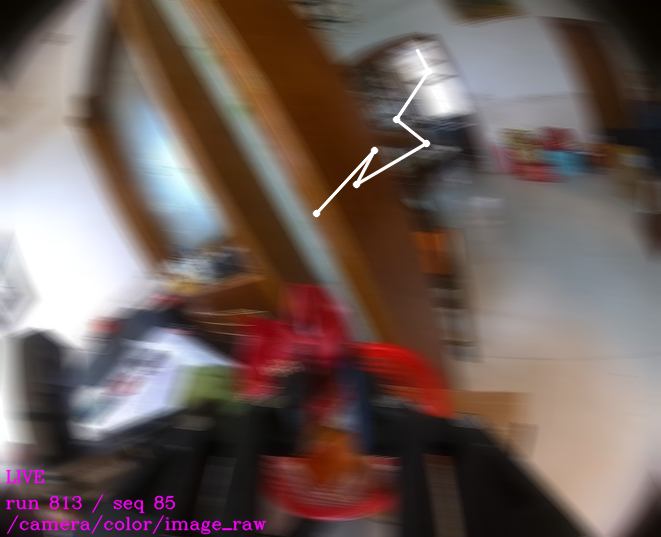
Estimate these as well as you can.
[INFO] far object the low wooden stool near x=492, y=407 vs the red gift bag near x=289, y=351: the low wooden stool
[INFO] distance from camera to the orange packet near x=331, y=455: 25.2 cm
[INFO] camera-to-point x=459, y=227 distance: 207.7 cm
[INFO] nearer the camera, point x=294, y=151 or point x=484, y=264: point x=294, y=151
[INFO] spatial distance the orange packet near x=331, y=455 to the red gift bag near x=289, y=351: 20.7 cm
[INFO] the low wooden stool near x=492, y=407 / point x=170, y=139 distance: 114.6 cm
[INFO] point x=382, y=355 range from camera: 29.7 cm
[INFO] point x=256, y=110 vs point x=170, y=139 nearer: point x=256, y=110
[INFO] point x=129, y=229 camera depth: 129.4 cm
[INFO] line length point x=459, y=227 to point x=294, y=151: 220.7 cm
